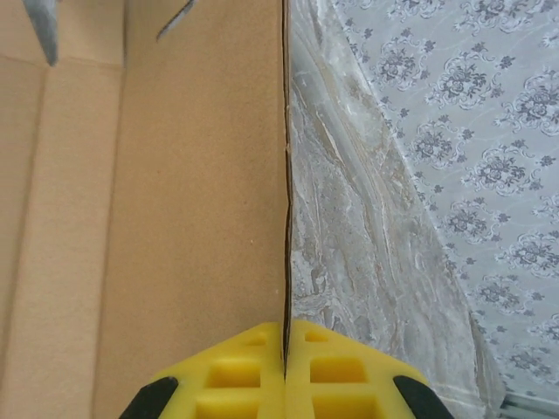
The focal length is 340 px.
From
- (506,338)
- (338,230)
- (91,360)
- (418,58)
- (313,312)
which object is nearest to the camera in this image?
(91,360)

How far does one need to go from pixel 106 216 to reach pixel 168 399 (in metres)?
0.219

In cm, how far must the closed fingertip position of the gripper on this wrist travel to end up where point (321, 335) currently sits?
1.6

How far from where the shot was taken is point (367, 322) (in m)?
0.375

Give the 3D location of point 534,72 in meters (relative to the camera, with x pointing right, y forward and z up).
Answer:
(0.259, 0.345, 0.141)

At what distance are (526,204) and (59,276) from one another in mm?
476

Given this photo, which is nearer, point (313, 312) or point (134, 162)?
point (134, 162)

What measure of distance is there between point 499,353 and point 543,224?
0.234 m

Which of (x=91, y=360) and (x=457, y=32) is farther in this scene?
(x=457, y=32)

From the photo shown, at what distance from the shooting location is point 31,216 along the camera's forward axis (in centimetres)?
22.4

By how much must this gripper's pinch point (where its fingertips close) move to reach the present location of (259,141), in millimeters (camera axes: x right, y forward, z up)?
(-10, 48, 64)

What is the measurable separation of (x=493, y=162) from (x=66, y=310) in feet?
1.496

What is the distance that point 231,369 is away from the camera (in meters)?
0.072

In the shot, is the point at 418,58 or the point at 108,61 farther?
the point at 418,58

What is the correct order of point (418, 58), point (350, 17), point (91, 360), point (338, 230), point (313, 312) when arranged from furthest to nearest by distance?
point (350, 17), point (418, 58), point (338, 230), point (313, 312), point (91, 360)

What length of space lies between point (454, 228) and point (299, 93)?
0.960 ft

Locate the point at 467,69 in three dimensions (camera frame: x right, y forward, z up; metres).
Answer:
(0.214, 0.386, 0.161)

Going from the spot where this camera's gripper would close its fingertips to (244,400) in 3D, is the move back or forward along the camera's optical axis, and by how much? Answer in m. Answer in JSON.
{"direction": "back", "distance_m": 0.035}

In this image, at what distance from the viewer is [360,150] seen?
0.422 m

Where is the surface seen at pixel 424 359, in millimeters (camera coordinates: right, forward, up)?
(178, 417, -184)

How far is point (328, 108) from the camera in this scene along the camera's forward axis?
0.405 m

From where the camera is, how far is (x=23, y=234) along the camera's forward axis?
220mm

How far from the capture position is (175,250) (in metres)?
0.178

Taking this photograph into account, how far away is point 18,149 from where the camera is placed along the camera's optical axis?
0.229 meters

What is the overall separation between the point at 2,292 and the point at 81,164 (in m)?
0.096

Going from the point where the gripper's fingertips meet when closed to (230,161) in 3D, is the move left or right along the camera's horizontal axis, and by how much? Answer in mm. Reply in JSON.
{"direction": "left", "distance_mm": 24}

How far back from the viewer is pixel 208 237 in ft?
0.517
